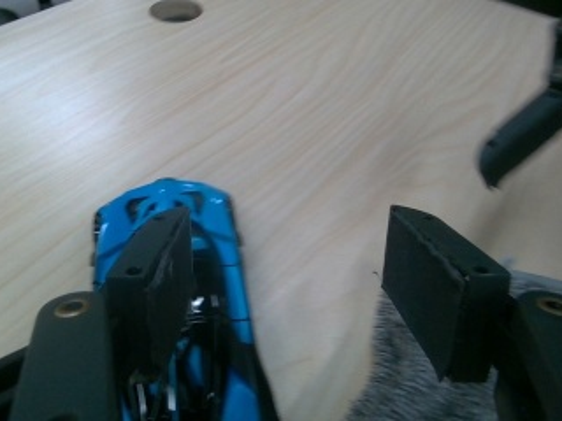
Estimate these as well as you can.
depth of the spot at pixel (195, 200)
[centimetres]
18.7 centimetres
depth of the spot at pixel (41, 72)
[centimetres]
27.3 centimetres
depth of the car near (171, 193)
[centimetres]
19.0 centimetres
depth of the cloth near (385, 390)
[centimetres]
16.2 centimetres
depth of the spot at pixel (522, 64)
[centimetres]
34.5 centimetres
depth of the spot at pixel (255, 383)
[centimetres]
13.4 centimetres
